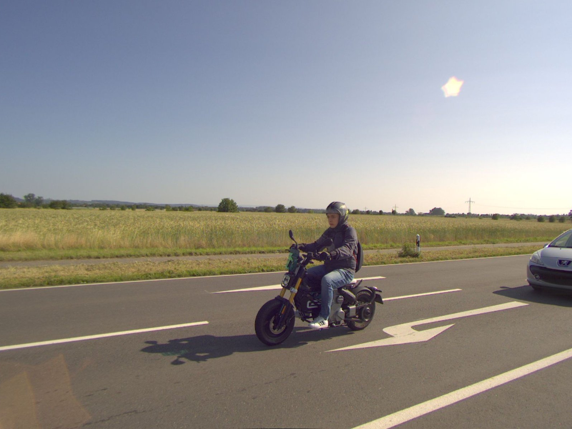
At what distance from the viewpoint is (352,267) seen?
462cm

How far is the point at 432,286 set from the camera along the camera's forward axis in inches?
315

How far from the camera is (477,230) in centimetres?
3008

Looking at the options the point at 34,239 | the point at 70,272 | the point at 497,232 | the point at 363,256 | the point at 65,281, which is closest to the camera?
the point at 363,256

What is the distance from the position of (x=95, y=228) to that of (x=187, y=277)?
36.0 ft

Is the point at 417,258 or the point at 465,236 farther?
the point at 465,236

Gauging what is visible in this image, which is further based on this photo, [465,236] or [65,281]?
[465,236]

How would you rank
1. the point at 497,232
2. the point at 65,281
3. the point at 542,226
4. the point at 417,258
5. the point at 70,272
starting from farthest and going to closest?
the point at 542,226
the point at 497,232
the point at 417,258
the point at 70,272
the point at 65,281

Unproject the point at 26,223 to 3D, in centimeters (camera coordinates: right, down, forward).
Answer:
(-1243, 43, 1677)

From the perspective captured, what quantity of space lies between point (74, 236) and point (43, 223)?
273 centimetres

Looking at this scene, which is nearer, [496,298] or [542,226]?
[496,298]

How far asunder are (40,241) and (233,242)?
8.70m

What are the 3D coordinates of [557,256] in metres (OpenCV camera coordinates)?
(5.45, 0.81, 7.09)

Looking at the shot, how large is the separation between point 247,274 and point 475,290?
17.5ft

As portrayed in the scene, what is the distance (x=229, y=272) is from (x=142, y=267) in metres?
2.34

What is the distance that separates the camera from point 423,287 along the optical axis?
7845 mm

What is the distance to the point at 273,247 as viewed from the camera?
1749 centimetres

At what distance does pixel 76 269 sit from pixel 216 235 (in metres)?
9.72

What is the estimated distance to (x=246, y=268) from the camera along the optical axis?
1022 centimetres

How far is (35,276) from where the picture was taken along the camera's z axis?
7.84m

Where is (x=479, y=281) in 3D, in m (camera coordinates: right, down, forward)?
(4.72, 1.58, 8.63)

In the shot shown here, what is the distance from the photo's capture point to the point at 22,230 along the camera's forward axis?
54.8 ft

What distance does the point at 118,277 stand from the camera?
848 centimetres
